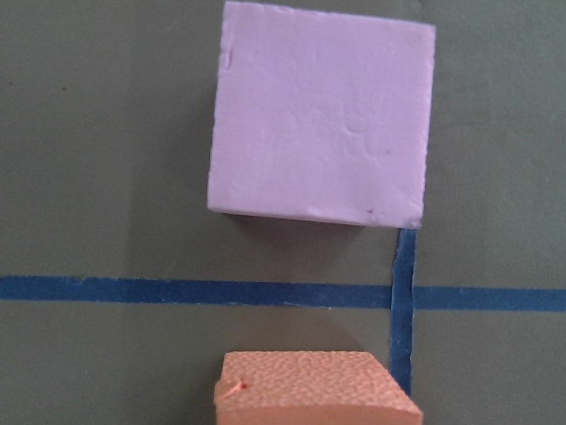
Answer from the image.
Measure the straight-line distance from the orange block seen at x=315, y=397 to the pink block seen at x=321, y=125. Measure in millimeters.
The distance is about 80 millimeters.
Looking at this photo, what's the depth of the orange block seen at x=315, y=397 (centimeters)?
13.1 centimeters.
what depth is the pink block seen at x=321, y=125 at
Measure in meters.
0.126 meters, roughly.
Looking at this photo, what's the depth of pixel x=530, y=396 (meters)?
The camera is 0.190 meters from pixel x=530, y=396.
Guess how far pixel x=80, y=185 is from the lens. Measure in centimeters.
Looks like 17.5 centimeters.
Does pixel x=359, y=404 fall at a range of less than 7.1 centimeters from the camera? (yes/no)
no
